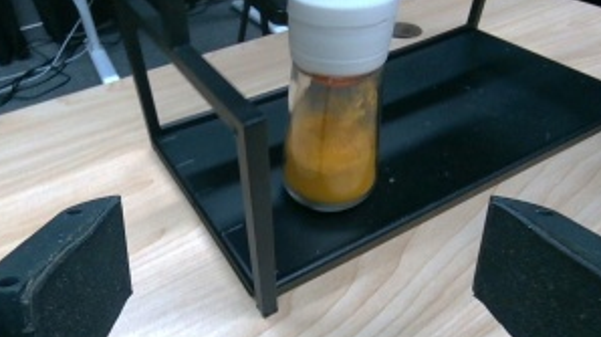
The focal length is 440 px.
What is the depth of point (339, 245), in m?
0.282
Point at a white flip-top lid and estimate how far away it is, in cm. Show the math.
Pixel: (341, 9)
Edge pixels: (289, 26), (392, 26)
Size in pixels = 392 - 289 = 103 px
Real size ≈ 5.2 cm
Distance = focal length · real size / size in pixels = 440 · 5.2 / 103 = 22.2 cm
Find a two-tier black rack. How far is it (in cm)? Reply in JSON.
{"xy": [489, 105], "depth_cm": 39.0}
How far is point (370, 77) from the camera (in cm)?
23.9
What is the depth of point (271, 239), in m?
0.215
